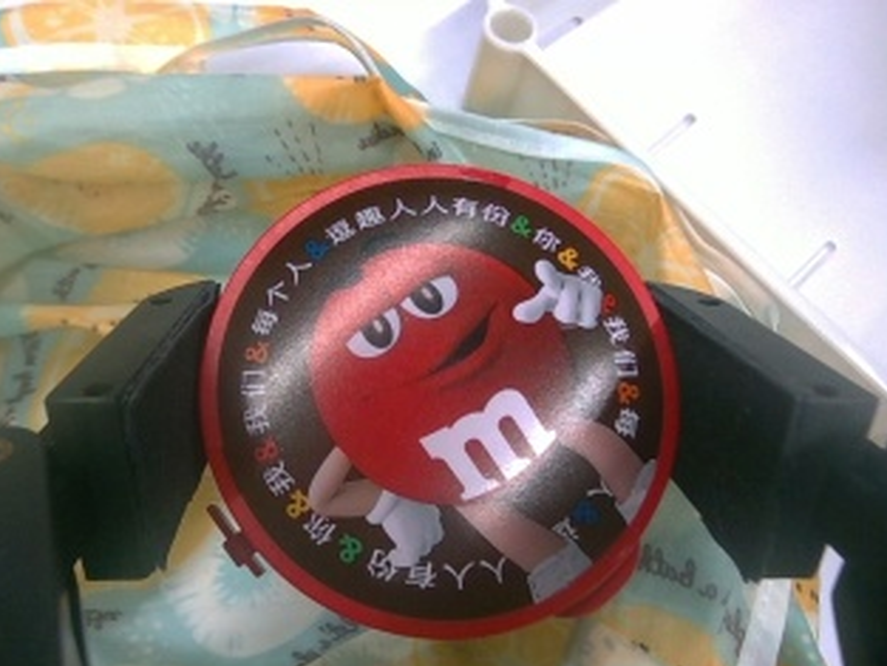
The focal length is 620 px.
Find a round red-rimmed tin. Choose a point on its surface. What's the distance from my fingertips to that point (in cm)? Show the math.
Where the fingertips would meet: pixel (440, 351), depth ≈ 11.2 cm
Round red-rimmed tin: pixel (440, 375), depth ≈ 8.8 cm
Forward = object depth − fingertip depth = 8.8 − 11.2 = -2.4 cm
Right of the fingertips ≈ -0.2 cm
Down from the fingertips ≈ 0.3 cm
Total distance = √(forward² + right² + down²) = √((-2.4)² + (-0.2)² + 0.3²) = 2.4 cm
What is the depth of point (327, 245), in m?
0.091
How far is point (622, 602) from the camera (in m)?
0.122
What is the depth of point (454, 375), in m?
0.088
